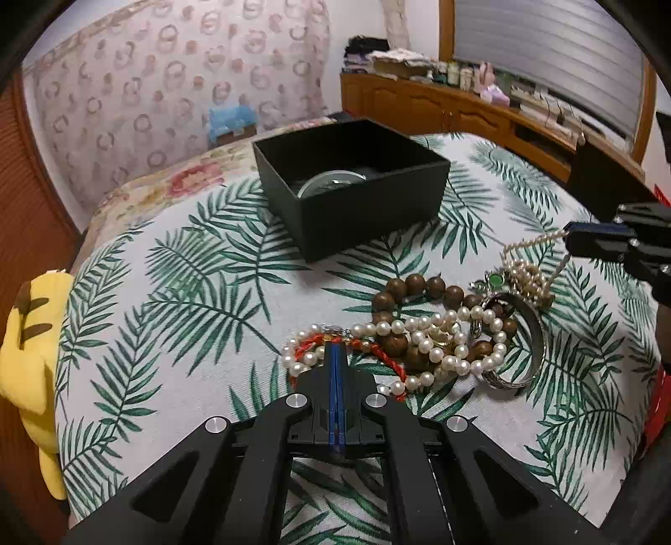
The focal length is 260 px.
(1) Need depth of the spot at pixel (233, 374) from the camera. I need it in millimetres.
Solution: about 134 millimetres
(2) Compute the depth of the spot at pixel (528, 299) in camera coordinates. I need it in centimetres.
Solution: about 15.2 centimetres
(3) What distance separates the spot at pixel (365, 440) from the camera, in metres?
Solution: about 0.066 metres
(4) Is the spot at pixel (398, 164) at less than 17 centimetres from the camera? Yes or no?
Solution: no
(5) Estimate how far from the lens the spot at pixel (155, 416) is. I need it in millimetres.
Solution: about 114 millimetres
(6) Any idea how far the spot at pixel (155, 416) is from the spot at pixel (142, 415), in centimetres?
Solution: about 1.2 centimetres
